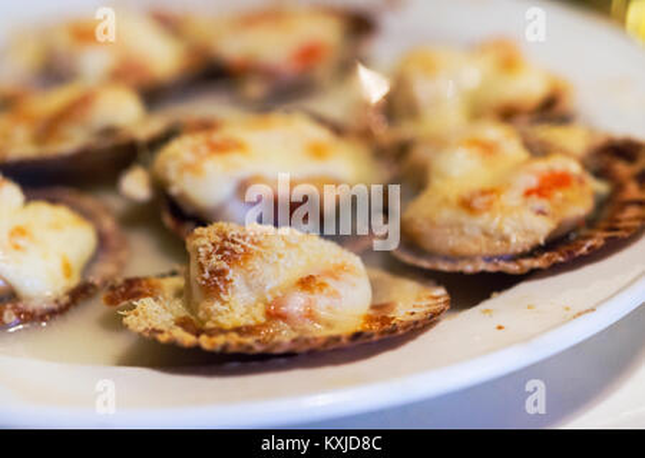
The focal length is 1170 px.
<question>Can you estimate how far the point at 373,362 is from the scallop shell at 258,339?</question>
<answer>About 2.3 cm, straight-line.</answer>
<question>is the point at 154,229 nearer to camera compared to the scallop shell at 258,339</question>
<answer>no</answer>
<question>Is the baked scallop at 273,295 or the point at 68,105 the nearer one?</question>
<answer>The baked scallop at 273,295.</answer>
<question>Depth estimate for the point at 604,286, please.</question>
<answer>24.4 cm from the camera.</answer>
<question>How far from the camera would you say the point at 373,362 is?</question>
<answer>Roughly 22.8 cm from the viewpoint.</answer>
